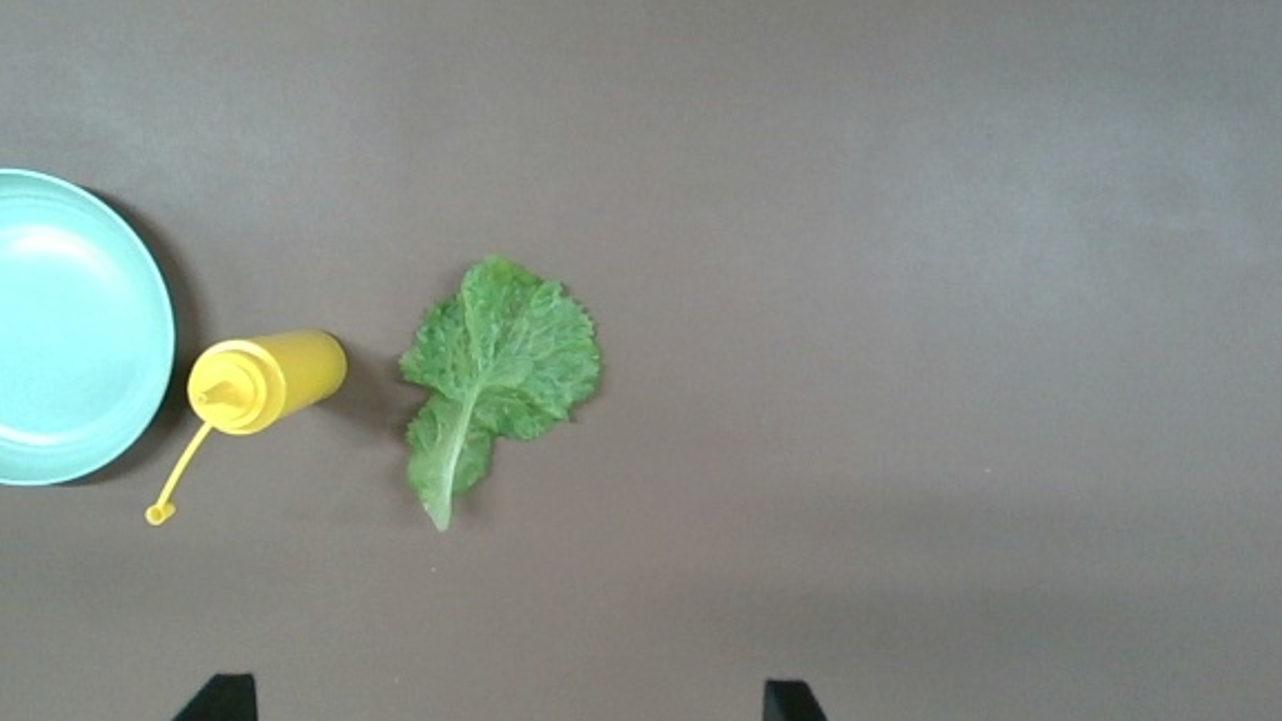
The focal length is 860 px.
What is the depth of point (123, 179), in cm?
55.0
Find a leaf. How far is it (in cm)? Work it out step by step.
Pixel: (504, 354)
Endpoints: (412, 451), (566, 296)
Apparent span = √((566 − 412)² + (451 − 296)²) = 218 px
Real span ≈ 14.0 cm
Depth = focal length × real span ÷ apparent span = 860 × 14.0 ÷ 218 = 55.2 cm
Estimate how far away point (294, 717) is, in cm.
59.6
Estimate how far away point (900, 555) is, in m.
0.586
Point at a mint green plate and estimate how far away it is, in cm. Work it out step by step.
Pixel: (14, 303)
Endpoints: (15, 170), (15, 484)
Apparent span = 484 − 170 = 314 px
Real span ≈ 19.8 cm
Depth = focal length × real span ÷ apparent span = 860 × 19.8 ÷ 314 = 54.2 cm
